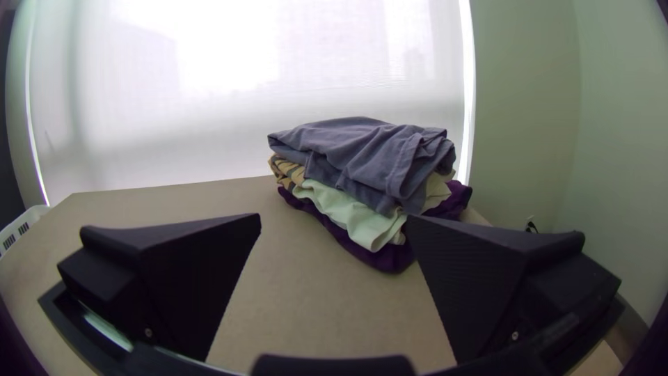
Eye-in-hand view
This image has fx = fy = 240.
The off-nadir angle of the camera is 64 deg.
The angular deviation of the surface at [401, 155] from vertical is 44 deg.
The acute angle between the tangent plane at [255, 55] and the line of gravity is 0 deg.
